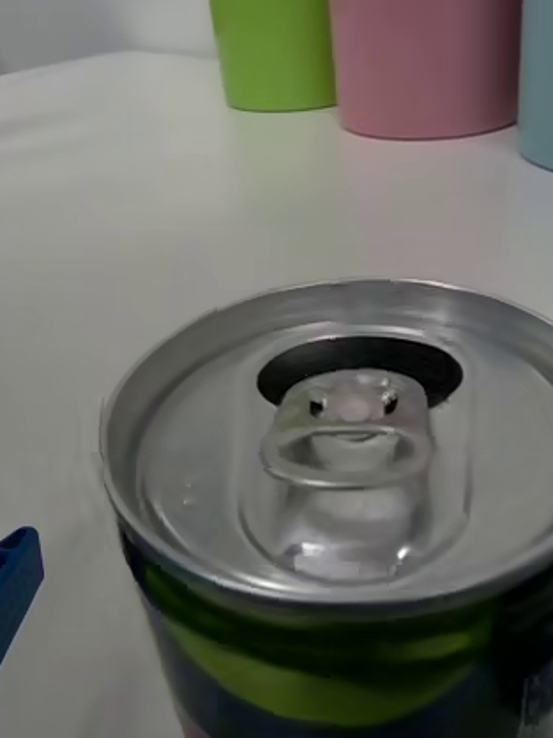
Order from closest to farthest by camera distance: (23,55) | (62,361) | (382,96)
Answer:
(62,361) → (382,96) → (23,55)

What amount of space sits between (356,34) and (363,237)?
21.9 centimetres

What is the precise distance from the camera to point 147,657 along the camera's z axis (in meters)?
0.17

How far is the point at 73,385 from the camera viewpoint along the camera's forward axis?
0.888ft

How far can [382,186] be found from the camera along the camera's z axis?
42.9cm

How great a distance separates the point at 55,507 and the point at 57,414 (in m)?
0.05

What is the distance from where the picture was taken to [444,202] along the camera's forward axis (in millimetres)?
395

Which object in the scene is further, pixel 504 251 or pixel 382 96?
pixel 382 96

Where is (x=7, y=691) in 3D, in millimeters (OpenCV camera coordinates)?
(-62, 74, 163)

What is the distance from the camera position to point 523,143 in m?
0.44

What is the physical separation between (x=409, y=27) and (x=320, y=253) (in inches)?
8.67

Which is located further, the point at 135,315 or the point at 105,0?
the point at 105,0

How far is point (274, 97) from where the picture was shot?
2.025 feet

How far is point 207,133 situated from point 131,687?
0.50m

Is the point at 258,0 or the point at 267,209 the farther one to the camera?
the point at 258,0

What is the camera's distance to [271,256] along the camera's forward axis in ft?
1.17

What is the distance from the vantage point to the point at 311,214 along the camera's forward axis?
0.40 metres

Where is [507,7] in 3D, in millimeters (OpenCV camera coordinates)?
(158, -247, 458)

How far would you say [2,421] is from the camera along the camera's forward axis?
256 mm

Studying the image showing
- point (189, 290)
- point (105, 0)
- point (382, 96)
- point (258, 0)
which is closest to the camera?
point (189, 290)

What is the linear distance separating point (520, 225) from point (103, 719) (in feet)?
0.99

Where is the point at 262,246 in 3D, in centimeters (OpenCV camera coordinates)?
(-0.7, -6.5, 36.8)

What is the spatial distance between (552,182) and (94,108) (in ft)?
1.62
